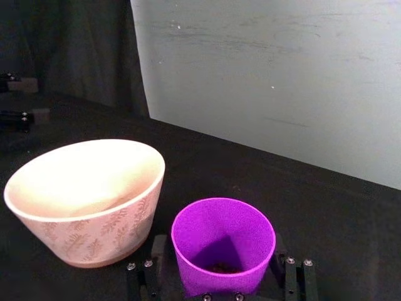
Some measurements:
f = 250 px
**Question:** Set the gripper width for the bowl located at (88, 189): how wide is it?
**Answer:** The physical width of the bowl located at (88, 189) comes out to 5.1 inches.

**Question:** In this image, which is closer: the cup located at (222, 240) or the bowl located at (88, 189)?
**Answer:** In the comparison between the cup located at (222, 240) and the bowl located at (88, 189), the closer to the camera is the cup.

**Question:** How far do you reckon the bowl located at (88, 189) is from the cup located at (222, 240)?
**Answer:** A straight line from the bowl located at (88, 189) to the cup located at (222, 240) would be 7.2 inches long.

